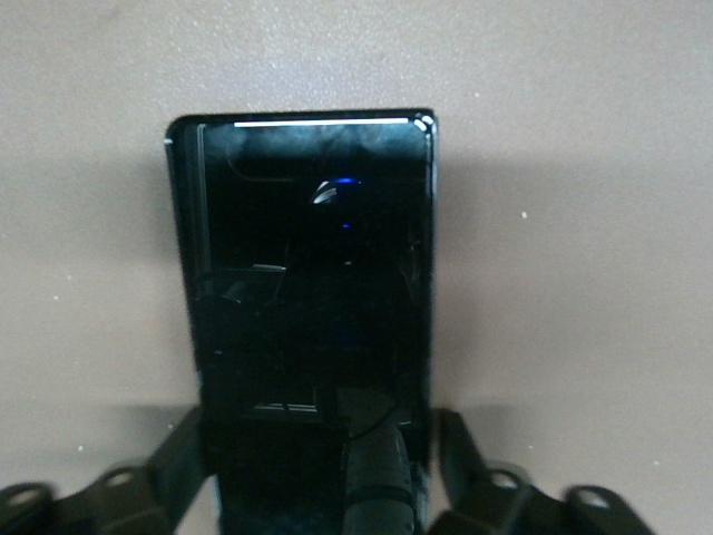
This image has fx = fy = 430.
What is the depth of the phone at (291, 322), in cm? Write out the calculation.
Real span ≈ 7.1 cm
Edge pixels: (191, 322), (430, 322)
Span in pixels = 430 - 191 = 239 px
Distance from the camera = focal length · real span / span in pixels = 430 · 7.1 / 239 = 12.8 cm
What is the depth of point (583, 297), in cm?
13.5
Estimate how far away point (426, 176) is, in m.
0.115
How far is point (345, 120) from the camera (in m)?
0.112
